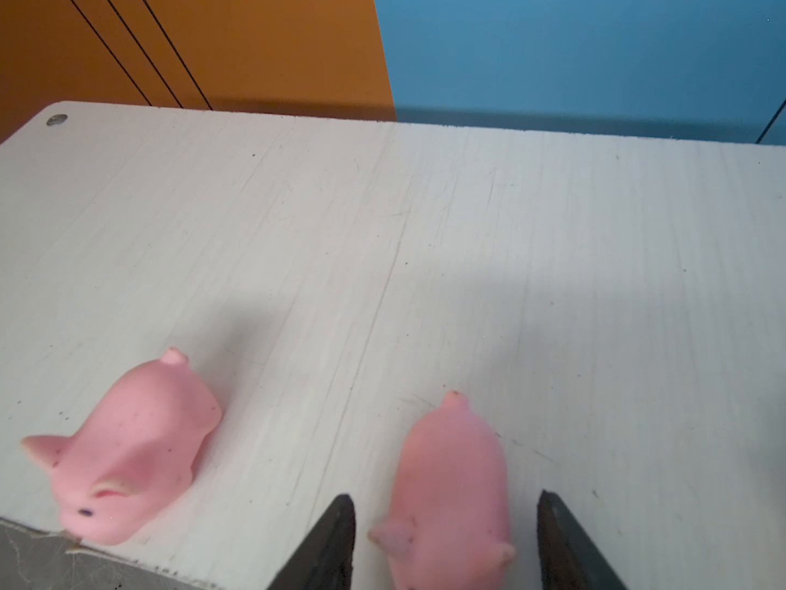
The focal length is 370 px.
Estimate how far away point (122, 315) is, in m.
0.15
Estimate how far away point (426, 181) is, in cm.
17.5
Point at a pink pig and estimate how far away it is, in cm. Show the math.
Pixel: (118, 470)
Endpoints: (99, 401), (166, 505)
Size in the image = sqrt((166 - 99)**2 + (505 - 401)**2) = 124 px
True size ~ 3.4 cm
Depth = focal length * true size / size in the image = 370 * 3.4 / 124 = 10.1 cm
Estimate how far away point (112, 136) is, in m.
0.22
